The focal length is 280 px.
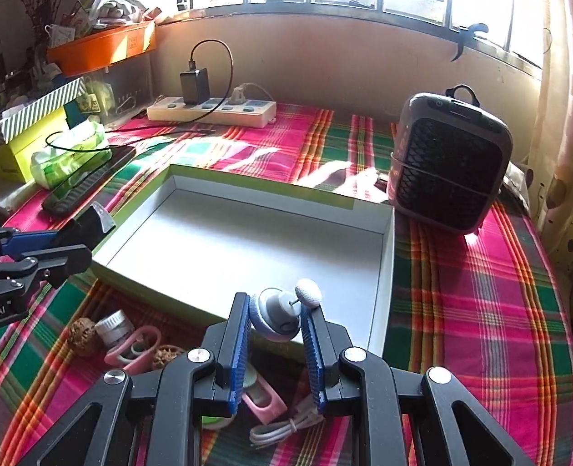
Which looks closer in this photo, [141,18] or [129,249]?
[129,249]

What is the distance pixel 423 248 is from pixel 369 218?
0.06 m

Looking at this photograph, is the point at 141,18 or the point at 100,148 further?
the point at 141,18

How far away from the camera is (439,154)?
22.2cm

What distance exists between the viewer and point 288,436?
0.457 ft

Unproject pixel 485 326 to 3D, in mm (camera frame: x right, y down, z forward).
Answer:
(176, 81, 191)

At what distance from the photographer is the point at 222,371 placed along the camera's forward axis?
0.07m

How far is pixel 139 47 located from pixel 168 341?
605 millimetres

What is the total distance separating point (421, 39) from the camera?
390mm

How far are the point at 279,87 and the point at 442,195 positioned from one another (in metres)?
0.44

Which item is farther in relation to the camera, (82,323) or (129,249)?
(129,249)

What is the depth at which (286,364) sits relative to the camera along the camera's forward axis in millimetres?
175

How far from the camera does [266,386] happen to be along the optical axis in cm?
14.6

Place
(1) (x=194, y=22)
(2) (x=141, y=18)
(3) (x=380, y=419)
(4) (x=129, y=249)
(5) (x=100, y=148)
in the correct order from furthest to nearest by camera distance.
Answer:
(1) (x=194, y=22) → (2) (x=141, y=18) → (5) (x=100, y=148) → (4) (x=129, y=249) → (3) (x=380, y=419)

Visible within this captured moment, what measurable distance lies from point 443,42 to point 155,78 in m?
0.67

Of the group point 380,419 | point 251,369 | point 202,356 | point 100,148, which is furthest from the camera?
point 100,148

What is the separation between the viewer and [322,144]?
40.4cm

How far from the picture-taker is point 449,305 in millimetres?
208

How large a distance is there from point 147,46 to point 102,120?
19.9 cm

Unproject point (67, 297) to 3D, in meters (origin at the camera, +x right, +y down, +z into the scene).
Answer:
(-0.202, 0.061, 0.196)

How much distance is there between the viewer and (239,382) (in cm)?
7.6

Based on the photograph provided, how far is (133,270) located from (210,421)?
149 mm

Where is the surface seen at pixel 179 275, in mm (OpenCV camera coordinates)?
(-90, 36, 223)
